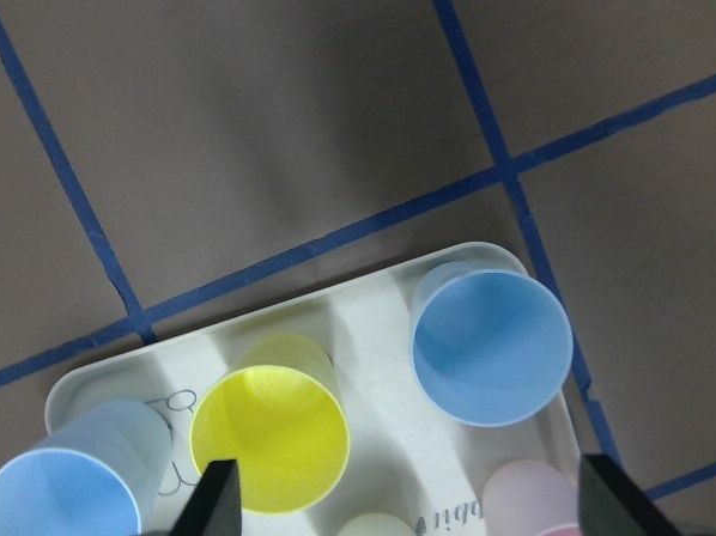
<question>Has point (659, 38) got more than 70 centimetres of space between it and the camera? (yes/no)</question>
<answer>No</answer>
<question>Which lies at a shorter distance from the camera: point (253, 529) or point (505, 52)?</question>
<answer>Point (505, 52)</answer>
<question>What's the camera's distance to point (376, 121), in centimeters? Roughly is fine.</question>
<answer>Approx. 33 centimetres</answer>
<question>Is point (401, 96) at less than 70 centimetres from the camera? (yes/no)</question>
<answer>Yes</answer>
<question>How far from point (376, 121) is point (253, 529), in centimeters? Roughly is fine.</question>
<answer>Approx. 28 centimetres</answer>
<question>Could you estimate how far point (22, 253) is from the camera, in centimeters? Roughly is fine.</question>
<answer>Approx. 34 centimetres</answer>
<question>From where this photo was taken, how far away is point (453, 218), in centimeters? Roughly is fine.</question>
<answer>Approx. 34 centimetres</answer>
